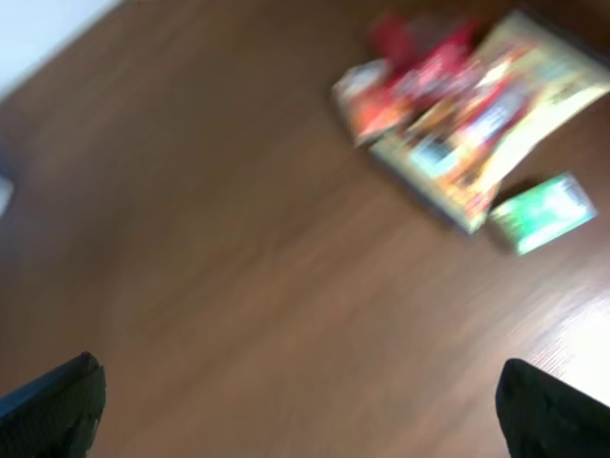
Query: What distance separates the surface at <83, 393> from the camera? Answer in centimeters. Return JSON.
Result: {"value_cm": 8.6}
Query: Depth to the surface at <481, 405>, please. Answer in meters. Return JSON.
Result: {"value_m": 0.408}
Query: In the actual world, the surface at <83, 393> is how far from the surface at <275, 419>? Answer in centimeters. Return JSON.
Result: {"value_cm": 38.1}
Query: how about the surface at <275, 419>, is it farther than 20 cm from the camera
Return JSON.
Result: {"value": true}
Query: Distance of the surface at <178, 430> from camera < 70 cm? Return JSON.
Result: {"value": true}
